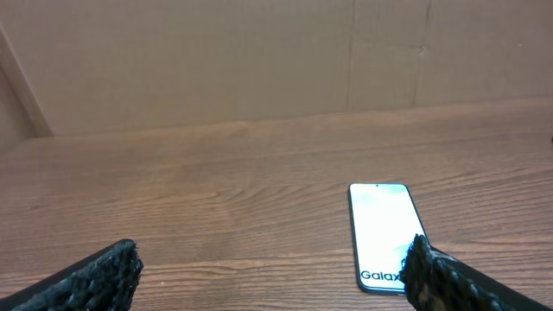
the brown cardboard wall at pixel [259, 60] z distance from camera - 529 mm
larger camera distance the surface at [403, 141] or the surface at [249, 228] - the surface at [403, 141]
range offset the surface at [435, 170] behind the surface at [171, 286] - 121 mm
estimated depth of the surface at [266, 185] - 406 mm
